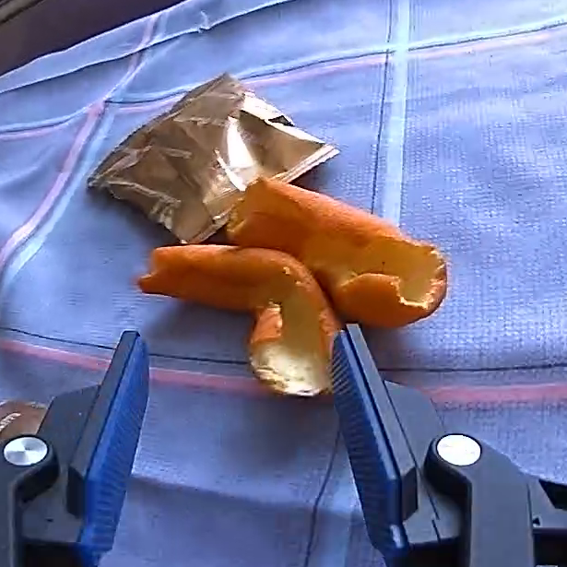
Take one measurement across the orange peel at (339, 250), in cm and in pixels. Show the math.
True span ≈ 2.3 cm
Opposite edges: (322, 285), (360, 210)
Span in the image = √((360 − 322)² + (285 − 210)²) = 84 px
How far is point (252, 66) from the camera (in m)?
0.273
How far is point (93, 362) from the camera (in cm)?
18.5
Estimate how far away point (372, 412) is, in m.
0.087
